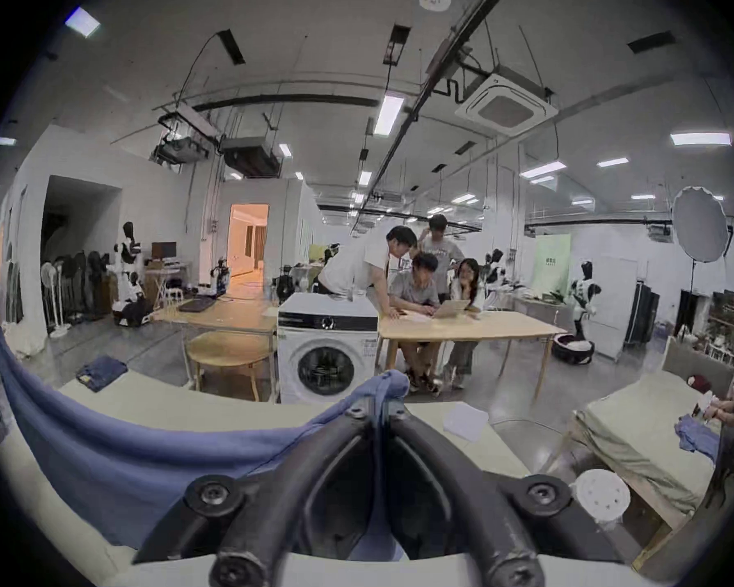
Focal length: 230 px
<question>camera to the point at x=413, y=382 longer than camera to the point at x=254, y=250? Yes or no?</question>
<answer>No.</answer>
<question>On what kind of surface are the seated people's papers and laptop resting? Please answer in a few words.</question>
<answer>A light wooden table.</answer>
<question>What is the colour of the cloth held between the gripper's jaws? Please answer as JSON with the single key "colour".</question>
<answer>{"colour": "blue"}</answer>
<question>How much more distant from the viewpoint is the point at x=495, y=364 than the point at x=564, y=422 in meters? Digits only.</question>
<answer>1.30</answer>
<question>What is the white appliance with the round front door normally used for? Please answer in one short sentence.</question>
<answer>It is normally used for washing clothes.</answer>
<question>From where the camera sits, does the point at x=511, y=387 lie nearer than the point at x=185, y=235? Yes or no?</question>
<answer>Yes.</answer>
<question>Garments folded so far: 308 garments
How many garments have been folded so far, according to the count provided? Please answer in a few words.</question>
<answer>308 garments.</answer>
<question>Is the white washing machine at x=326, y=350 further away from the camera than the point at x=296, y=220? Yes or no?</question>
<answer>No.</answer>
